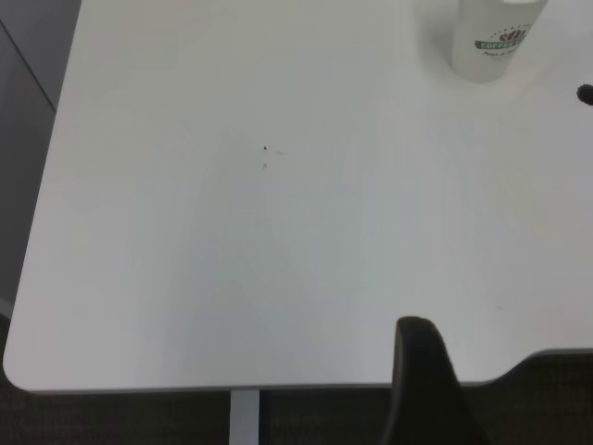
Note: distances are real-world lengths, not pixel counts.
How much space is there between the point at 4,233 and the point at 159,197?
0.594 metres

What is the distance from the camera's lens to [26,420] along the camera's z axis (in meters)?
1.235

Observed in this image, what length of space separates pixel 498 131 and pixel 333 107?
16.6cm

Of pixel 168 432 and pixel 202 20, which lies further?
pixel 168 432

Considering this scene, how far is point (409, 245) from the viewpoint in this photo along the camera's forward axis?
0.515 metres

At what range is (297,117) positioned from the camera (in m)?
0.581

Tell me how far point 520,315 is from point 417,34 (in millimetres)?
325

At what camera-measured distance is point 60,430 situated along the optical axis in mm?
1222

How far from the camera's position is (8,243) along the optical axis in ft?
3.323

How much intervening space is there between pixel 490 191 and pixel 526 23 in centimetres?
15.2

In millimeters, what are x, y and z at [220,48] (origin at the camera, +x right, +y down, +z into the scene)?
(-90, -198, 625)

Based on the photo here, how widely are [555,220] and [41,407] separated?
45.20 inches

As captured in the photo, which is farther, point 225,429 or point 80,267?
point 225,429

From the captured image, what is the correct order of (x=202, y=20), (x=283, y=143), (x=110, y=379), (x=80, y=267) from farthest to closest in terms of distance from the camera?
(x=202, y=20) → (x=283, y=143) → (x=80, y=267) → (x=110, y=379)

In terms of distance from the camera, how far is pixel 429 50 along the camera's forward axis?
24.21 inches

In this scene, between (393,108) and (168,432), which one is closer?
(393,108)

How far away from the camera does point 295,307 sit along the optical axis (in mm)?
491

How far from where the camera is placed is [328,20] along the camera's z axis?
0.638 meters

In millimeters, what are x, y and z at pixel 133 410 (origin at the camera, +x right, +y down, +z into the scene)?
(-363, 390, 1231)

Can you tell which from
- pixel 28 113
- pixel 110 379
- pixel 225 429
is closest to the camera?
pixel 110 379

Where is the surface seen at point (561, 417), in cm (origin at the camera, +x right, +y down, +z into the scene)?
(53.6, 39.2, 119.2)

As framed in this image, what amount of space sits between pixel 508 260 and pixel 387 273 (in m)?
0.107

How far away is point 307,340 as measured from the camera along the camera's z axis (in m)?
0.478
